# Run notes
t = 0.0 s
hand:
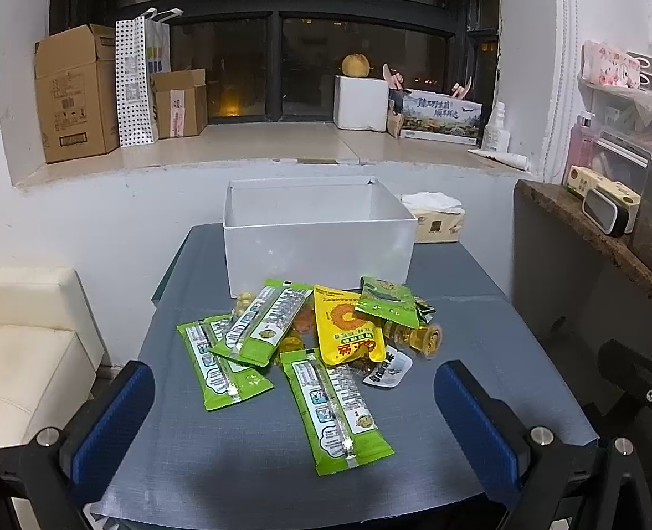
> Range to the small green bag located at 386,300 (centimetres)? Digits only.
42.1
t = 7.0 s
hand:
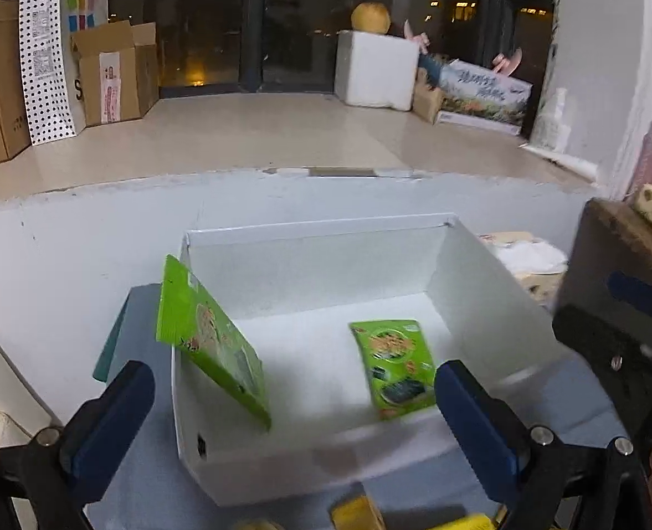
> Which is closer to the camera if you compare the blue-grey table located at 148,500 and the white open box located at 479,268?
blue-grey table
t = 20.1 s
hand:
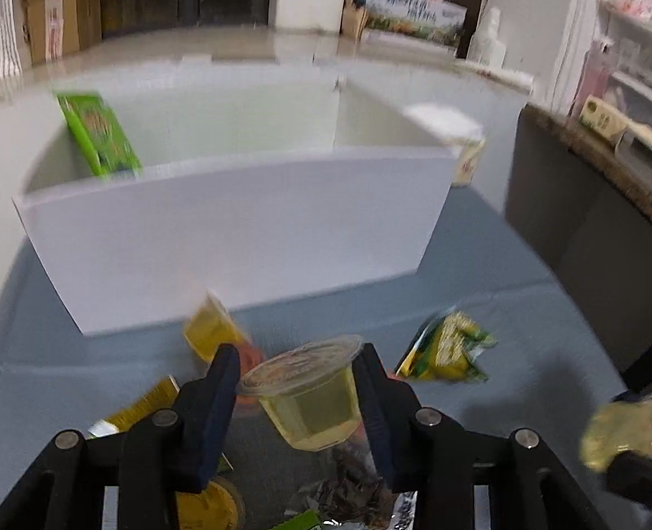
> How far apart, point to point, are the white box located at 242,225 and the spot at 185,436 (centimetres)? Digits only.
13.8
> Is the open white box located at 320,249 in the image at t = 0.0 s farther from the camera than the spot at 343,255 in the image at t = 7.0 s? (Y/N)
Y.
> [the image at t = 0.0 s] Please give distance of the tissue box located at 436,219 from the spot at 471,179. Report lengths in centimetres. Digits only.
24.3
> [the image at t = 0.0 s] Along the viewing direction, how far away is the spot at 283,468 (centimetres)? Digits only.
28.4
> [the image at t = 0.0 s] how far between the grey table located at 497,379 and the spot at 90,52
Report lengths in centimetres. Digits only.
112.0
